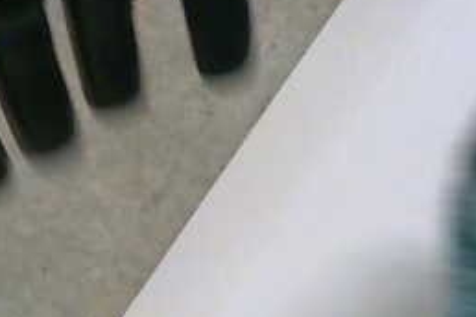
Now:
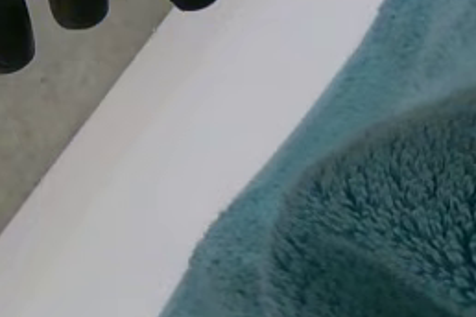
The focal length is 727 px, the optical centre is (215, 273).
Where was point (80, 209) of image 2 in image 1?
[278, 194]
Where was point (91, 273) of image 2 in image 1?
[300, 276]
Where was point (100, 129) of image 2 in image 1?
[295, 100]
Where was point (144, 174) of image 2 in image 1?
[362, 146]
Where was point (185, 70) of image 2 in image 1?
[402, 17]
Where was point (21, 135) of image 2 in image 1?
[203, 113]
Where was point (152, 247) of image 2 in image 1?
[387, 242]
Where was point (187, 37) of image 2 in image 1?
out of view
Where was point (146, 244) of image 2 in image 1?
[377, 237]
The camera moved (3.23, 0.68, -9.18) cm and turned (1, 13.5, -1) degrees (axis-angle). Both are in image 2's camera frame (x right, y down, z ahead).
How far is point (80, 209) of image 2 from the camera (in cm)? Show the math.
Match in image 1: (278, 194)
Lens distortion: small
With the camera's turn undone = (278, 194) rotated by (-1, -13.5, 1) degrees = (107, 206)
Shift in x = 107 − 80 = 27 px
Pixels from centre = 107 − 215 = -108 px
Depth = (focal length × move right − pixels from centre × move ahead) / shift = (727 × 3.23 − (-108) × (-9.18)) / 27 = (2348.21 − 991.44) / 27 = 1356.77 / 27 = 50.3 cm
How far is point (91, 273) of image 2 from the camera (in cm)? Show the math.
Match in image 1: (300, 276)
Lens distortion: small
With the camera's turn undone = (300, 276) rotated by (-1, -13.5, 1) degrees = (128, 289)
Shift in x = 128 − 91 = 37 px
Pixels from centre = 128 − 215 = -87 px
Depth = (focal length × move right − pixels from centre × move ahead) / shift = (727 × 3.23 − (-87) × (-9.18)) / 37 = (2348.21 − 798.66) / 37 = 1549.55 / 37 = 41.9 cm
